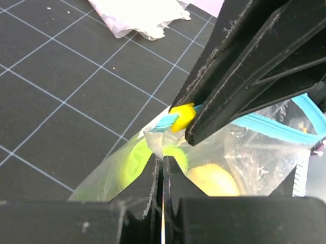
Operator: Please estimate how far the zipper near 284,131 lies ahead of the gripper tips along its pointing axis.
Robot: 10 mm ahead.
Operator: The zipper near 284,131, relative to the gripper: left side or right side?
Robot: My answer: right.
